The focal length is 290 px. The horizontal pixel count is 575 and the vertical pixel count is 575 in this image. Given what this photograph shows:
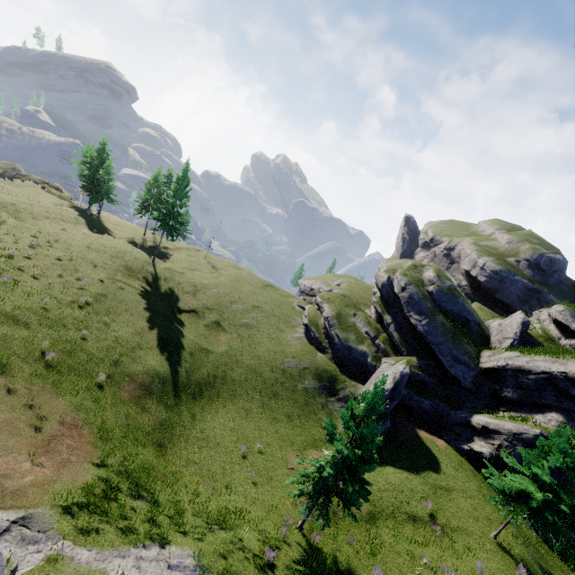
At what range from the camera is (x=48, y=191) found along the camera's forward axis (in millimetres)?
55562

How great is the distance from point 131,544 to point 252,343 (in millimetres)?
25161

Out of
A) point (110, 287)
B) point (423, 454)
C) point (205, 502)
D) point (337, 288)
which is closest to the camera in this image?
point (205, 502)

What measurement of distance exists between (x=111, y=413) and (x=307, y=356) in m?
21.9

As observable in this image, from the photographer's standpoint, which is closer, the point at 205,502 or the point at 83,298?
the point at 205,502

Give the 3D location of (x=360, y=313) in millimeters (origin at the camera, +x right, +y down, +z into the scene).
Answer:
(10124, 3540, 39750)

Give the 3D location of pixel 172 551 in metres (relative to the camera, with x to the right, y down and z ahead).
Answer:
(-4.62, 10.63, 11.59)

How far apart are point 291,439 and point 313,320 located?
57.0ft

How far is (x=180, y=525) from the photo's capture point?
1368cm

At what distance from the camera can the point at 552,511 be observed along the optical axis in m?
16.3

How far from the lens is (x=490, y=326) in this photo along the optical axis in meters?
34.2

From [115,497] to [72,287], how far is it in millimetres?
20813

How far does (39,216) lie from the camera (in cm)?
3766

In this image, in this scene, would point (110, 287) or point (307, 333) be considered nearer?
point (110, 287)

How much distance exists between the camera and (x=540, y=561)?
18.6 meters

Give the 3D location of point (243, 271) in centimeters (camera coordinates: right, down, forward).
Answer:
(-923, -326, 5969)

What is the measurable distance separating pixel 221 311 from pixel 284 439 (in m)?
19.5

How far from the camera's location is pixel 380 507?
814 inches

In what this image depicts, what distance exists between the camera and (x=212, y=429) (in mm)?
23766

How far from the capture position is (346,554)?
16875 millimetres

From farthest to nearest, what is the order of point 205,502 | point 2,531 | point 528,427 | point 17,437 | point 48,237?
point 48,237 → point 528,427 → point 205,502 → point 17,437 → point 2,531

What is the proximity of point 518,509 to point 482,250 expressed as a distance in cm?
4747

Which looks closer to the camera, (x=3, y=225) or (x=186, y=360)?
(x=186, y=360)
